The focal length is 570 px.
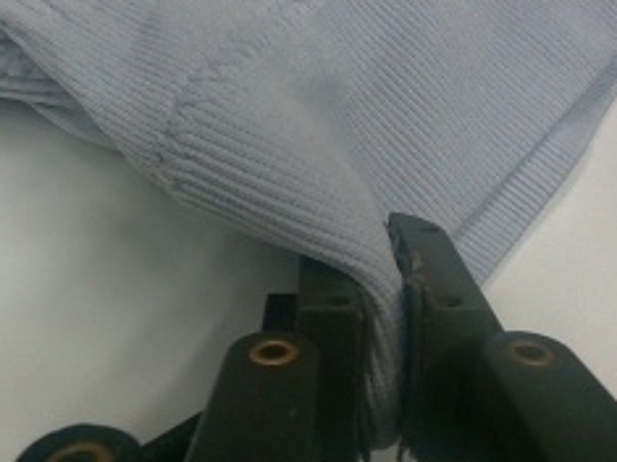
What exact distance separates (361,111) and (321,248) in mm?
42

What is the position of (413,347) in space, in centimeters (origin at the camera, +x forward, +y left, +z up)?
(8.1, -1.5, -1.7)

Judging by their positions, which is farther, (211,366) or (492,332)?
(211,366)

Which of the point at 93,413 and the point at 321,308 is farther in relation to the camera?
the point at 93,413

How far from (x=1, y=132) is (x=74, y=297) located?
1.44 inches

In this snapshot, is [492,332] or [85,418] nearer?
[492,332]

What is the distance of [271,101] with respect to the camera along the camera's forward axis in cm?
9.8

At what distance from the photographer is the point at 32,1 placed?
0.105m

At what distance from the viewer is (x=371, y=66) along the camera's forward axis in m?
0.125

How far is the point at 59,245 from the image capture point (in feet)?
0.383

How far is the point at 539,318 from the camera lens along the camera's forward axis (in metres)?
0.113

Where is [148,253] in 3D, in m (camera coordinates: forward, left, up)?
(0.117, 0.033, -0.005)

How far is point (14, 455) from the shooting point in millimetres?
102

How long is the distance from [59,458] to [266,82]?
69 mm

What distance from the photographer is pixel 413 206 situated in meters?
0.110

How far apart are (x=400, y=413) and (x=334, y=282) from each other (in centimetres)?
2.2

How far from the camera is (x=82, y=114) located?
107mm

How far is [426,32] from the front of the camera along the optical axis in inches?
5.19

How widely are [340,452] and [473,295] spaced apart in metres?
0.029

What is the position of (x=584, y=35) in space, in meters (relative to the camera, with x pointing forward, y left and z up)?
(0.135, -0.066, 0.047)

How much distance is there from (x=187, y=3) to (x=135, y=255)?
0.169 ft
